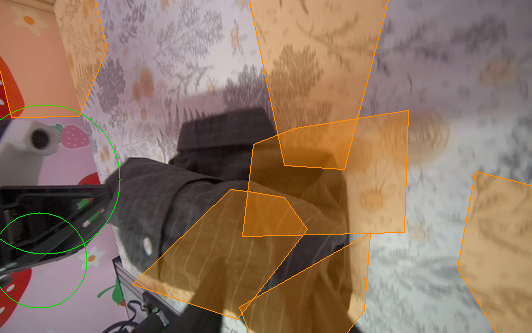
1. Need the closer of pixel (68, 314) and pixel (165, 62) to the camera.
Pixel (165, 62).
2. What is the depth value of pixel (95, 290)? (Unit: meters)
0.611 metres.
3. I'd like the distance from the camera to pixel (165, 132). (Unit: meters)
0.314 metres.
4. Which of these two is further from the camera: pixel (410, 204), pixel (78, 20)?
Pixel (78, 20).
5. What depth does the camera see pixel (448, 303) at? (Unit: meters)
0.146 metres.
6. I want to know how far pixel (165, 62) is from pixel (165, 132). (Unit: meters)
0.101 metres.
